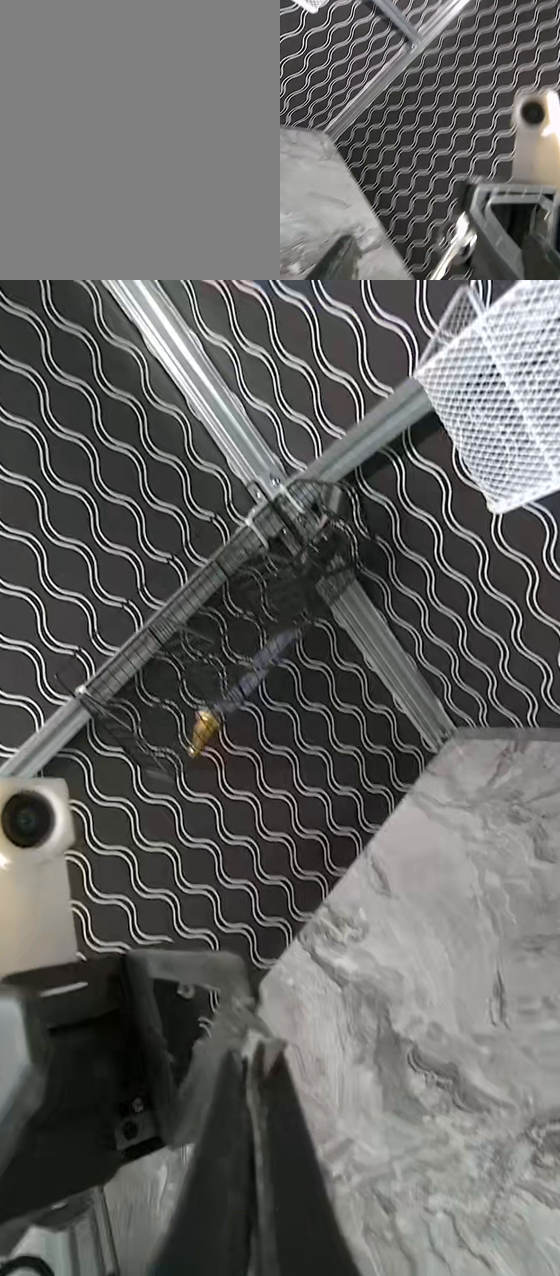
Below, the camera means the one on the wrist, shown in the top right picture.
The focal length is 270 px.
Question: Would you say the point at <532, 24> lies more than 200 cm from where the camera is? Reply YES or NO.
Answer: NO

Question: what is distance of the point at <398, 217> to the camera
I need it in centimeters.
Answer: That's 83.0 cm.

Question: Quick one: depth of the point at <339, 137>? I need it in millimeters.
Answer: Roughly 931 mm from the viewpoint.

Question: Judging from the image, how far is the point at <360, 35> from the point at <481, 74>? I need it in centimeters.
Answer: Close to 34.8 cm.

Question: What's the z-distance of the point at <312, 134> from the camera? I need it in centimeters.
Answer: That's 80.9 cm.

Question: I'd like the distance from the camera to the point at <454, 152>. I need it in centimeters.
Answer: Depth: 77.2 cm.

